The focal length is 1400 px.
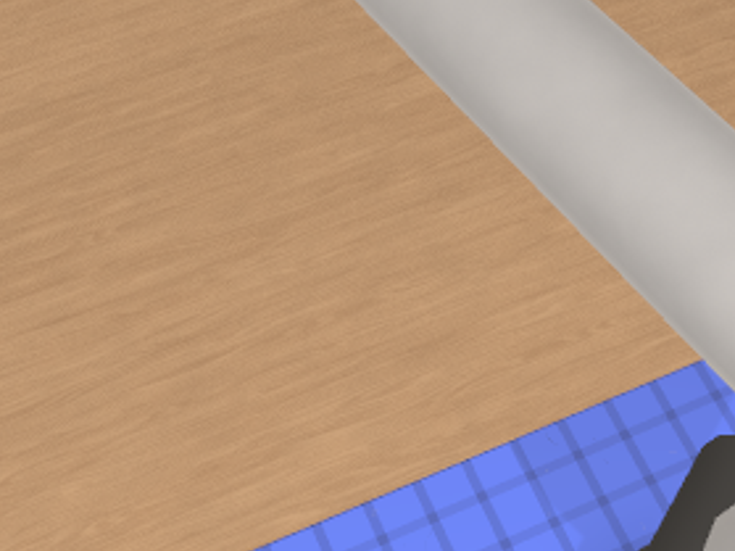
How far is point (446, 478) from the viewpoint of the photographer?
0.847 metres

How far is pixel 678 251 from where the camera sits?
1.748 feet

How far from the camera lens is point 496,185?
77.59 inches

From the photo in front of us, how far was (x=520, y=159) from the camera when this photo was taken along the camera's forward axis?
0.599m
